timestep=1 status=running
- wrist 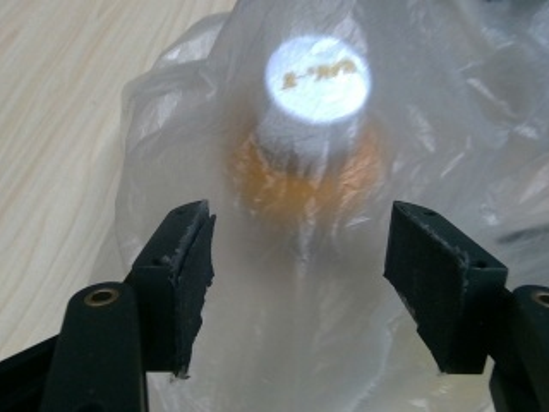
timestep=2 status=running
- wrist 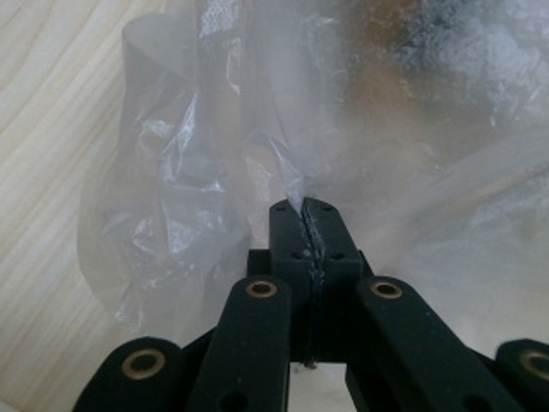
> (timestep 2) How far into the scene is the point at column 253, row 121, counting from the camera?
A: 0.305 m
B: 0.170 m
B: 0.170 m
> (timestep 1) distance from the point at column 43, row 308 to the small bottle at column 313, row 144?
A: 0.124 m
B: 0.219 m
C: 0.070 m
B: 0.219 m
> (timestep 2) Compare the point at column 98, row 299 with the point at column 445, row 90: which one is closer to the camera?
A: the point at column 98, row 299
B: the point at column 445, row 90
A: the point at column 98, row 299
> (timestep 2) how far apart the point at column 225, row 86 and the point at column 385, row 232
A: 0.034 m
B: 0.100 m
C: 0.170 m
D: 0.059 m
B: 0.100 m
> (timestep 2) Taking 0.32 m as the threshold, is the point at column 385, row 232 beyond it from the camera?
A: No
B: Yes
A: No
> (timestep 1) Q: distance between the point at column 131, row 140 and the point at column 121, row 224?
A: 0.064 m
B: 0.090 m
A: 0.064 m
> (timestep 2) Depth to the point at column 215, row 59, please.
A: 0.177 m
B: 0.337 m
A: 0.177 m
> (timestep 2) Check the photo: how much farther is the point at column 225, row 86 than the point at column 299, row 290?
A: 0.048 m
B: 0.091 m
B: 0.091 m
